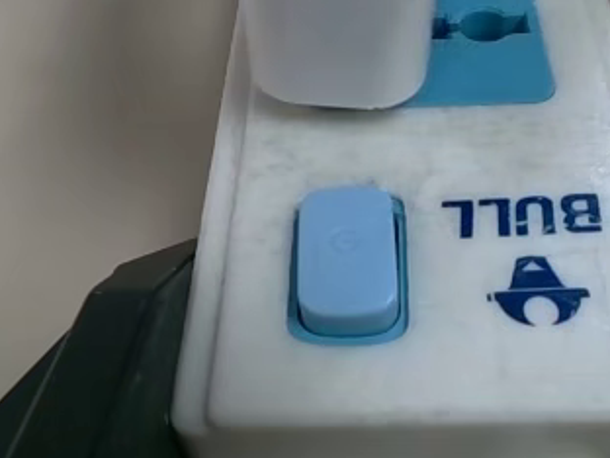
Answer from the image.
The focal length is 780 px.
Can you tell how far the point at [130, 292] is from the camera? Reply in plain English. The z-distance from the camera to the point at [130, 292] is 0.082 meters.
what is distance of the point at [235, 406] to the camera
Reply in plain English. Along the camera's viewing axis, the point at [235, 406] is 0.076 meters out.
Measure the power strip located at [483, 229] to the point at [501, 81], straight line. Reply in plain English. The point at [501, 81] lies at a distance from the power strip located at [483, 229] of about 0.025 meters.
Is the power strip located at [483, 229] nearer to the camera than the point at [63, 16], or the other way round? Reply in plain English. For the point at [63, 16] versus the power strip located at [483, 229], closer to the camera is the power strip located at [483, 229].
How far from the camera would you say the point at [515, 20] is? Reply in plain English. The depth of the point at [515, 20] is 0.108 meters.
